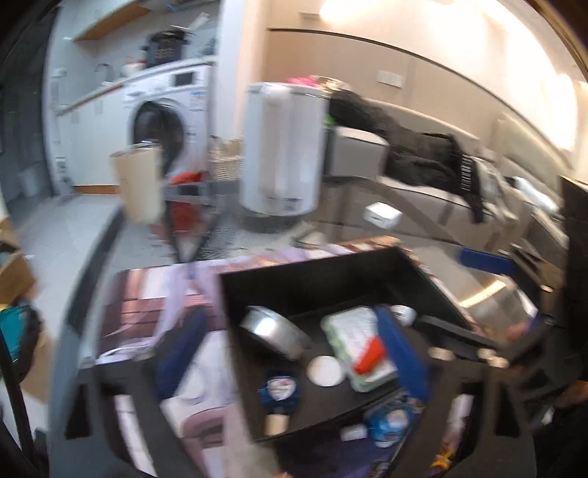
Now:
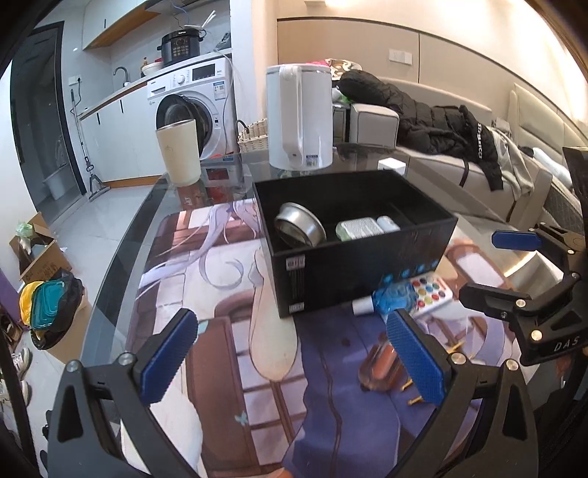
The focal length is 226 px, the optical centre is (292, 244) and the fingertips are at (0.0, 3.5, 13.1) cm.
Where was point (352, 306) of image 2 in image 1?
[340, 432]
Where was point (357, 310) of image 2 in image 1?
[345, 436]
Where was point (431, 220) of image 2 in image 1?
[435, 312]
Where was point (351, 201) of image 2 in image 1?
[341, 286]
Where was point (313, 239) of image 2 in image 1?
[292, 352]
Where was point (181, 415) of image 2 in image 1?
out of view
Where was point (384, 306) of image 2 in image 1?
[378, 432]
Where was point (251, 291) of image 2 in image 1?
[219, 409]
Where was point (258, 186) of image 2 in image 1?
[221, 276]
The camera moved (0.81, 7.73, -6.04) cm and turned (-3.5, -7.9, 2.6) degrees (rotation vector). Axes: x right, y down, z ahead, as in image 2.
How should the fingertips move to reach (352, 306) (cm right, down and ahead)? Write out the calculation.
Same point in image 1: (340, 432)
Lens distortion: too large to triangulate
Depth ≈ 18.1 cm
Right of the camera ≈ 5.1 cm
Down from the camera ≈ 5.2 cm
From the fingertips = (right, down, depth) − fingertips = (5.1, 5.2, 18.1) − (0.0, 3.5, 13.1) = (5.1, 1.7, 5.0) cm
If I closed now, would that point be between the fingertips? no
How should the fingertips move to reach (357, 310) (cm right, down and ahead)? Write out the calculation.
Same point in image 1: (345, 436)
Lens distortion: too large to triangulate
Depth ≈ 17.8 cm
Right of the camera ≈ 5.4 cm
Down from the camera ≈ 5.5 cm
From the fingertips = (right, down, depth) − fingertips = (5.4, 5.5, 17.8) − (0.0, 3.5, 13.1) = (5.4, 2.0, 4.7) cm
If I closed now, would that point be between the fingertips? no
